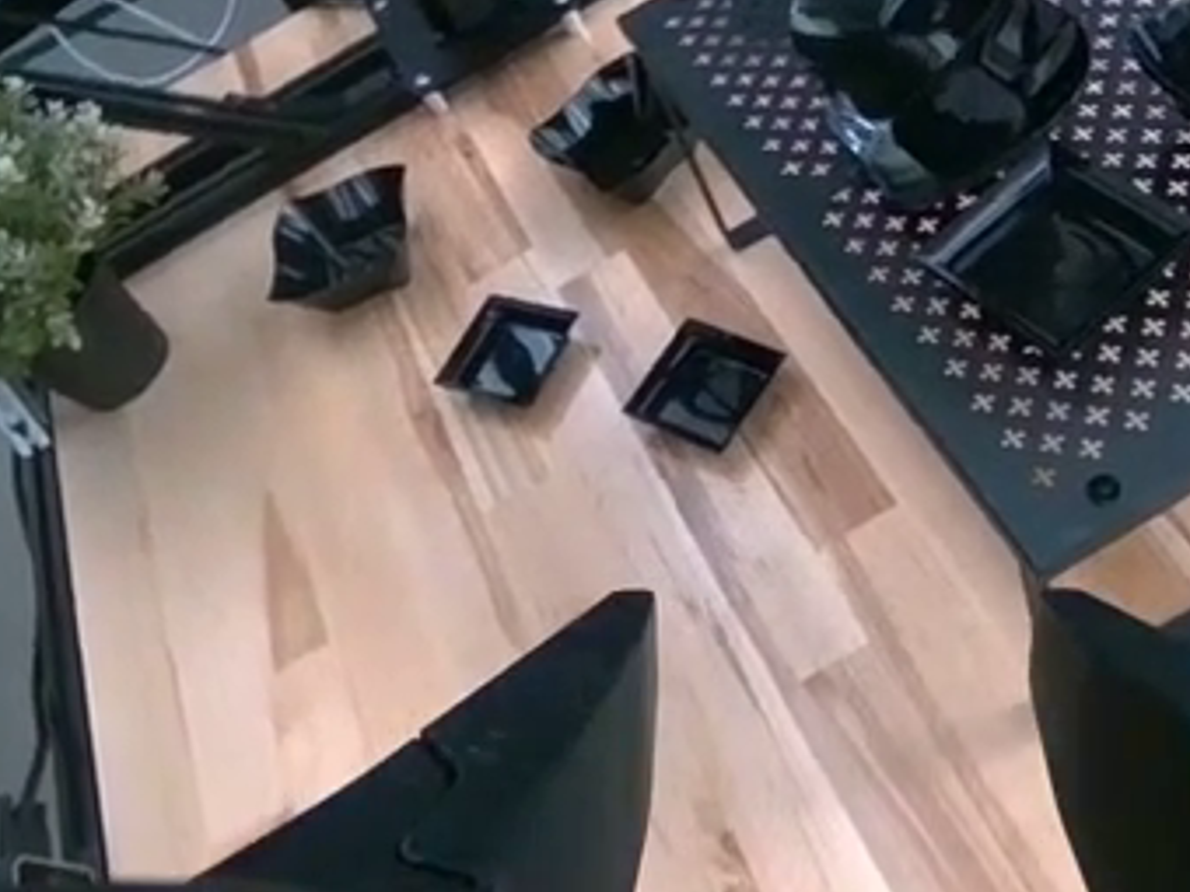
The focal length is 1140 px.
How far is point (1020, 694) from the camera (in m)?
0.452
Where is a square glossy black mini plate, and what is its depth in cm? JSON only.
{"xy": [712, 372], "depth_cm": 56.6}
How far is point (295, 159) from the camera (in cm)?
75.4
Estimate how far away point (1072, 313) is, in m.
0.348
